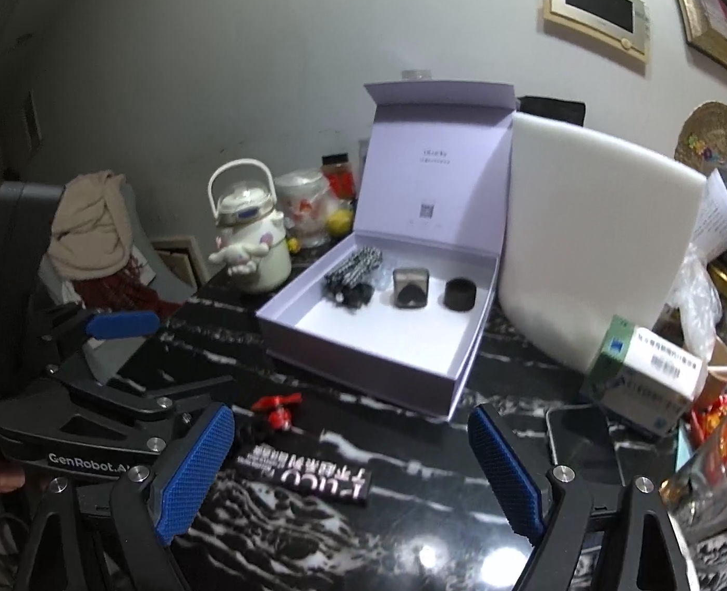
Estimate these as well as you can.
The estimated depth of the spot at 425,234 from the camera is 17.2 in.
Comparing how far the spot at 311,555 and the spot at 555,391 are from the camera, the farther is the spot at 555,391.
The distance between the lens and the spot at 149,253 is 35.1 in.
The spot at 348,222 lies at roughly 22.7 in from the camera.
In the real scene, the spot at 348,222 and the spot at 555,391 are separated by 17.3 in, point to point.
